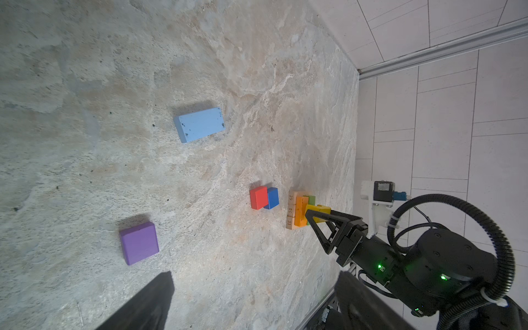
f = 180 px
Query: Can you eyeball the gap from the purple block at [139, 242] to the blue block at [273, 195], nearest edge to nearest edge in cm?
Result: 18.4 centimeters
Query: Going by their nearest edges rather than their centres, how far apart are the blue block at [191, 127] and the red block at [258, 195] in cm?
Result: 10.6 centimeters
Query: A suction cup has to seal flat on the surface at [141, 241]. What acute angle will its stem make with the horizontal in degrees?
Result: 88 deg
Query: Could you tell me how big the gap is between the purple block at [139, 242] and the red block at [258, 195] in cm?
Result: 15.0 centimeters
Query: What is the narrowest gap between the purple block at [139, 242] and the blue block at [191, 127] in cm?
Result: 8.8 centimeters
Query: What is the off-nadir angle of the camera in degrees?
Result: 49 deg
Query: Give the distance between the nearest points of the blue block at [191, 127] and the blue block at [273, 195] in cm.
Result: 13.4 centimeters
